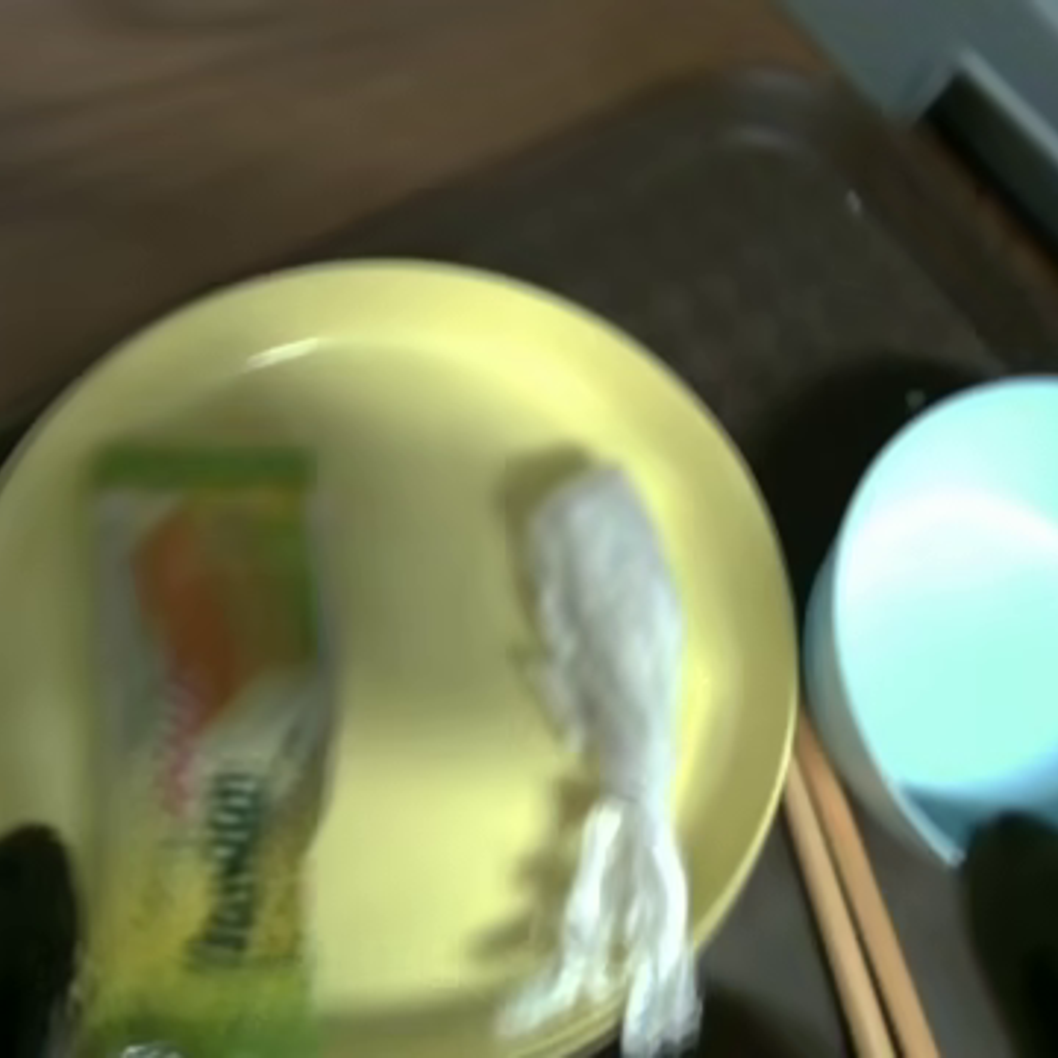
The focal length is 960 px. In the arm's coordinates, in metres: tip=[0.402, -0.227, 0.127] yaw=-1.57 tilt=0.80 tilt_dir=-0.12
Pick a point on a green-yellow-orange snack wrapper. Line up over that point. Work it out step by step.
Green-yellow-orange snack wrapper: at (216, 674)
Going straight down, the gripper lands at: (437, 869)
Gap right in the picture ≈ -0.051 m
Gap up in the picture ≈ 0.039 m
Picture right, in the arm's axes = (cos(yaw), sin(yaw)) = (cos(-1.57), sin(-1.57)) = (0.001, -1.000)
Picture up, in the arm's axes = (-sin(yaw), cos(yaw)) = (1.000, 0.001)
Move = gap right × picture right + gap up × picture up = -0.051 × (0.001, -1.000) + 0.039 × (1.000, 0.001) = (0.039, 0.051) m
Target = tip + move = (0.402, -0.227) + (0.039, 0.051) = (0.441, -0.176) m
Distance to move = √(0.039² + 0.051²) = 0.064 m
Already lined up (within 0.02 m)? 0.064 ≥ 0.02, so no
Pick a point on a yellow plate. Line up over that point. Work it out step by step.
Yellow plate: at (430, 368)
Going straight down, the gripper lands at: (437, 869)
Gap right in the picture ≈ -0.007 m
Gap up in the picture ≈ 0.119 m
Picture right, in the arm's axes = (cos(yaw), sin(yaw)) = (cos(-1.57), sin(-1.57)) = (0.001, -1.000)
Picture up, in the arm's axes = (-sin(yaw), cos(yaw)) = (1.000, 0.001)
Move = gap right × picture right + gap up × picture up = -0.007 × (0.001, -1.000) + 0.119 × (1.000, 0.001) = (0.119, 0.007) m
Target = tip + move = (0.402, -0.227) + (0.119, 0.007) = (0.521, -0.220) m
Distance to move = √(0.119² + 0.007²) = 0.119 m
Already lined up (within 0.02 m)? 0.119 ≥ 0.02, so no
